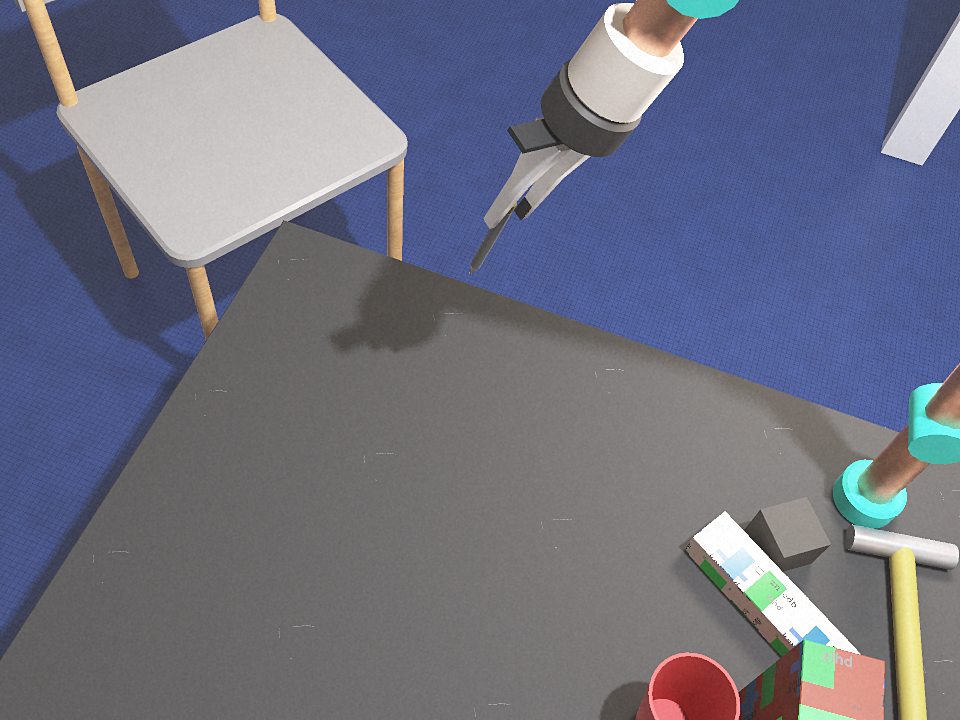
> I want the depth gap: how far behind the cube at (x=789, y=534) is the spot at (x=906, y=343)? Report lengths in cm. A rough figure will do.
105
> I want the depth gap: how far behind the pen at (x=488, y=242) is the spot at (x=786, y=369)? Report lengths in cm. A rough figure will do.
110
> Any idea how far the box at (x=761, y=588) is from the spot at (x=874, y=535)? Report lengths in cm. A rough figure will do.
15
> Give me the range from the camera to the hammer at (x=905, y=603). Report lengths in cm. A rough figure will do.
98
> Along the viewing direction, how far away is the box at (x=761, y=588)? Report lengths in cm. A rough figure will do.
97
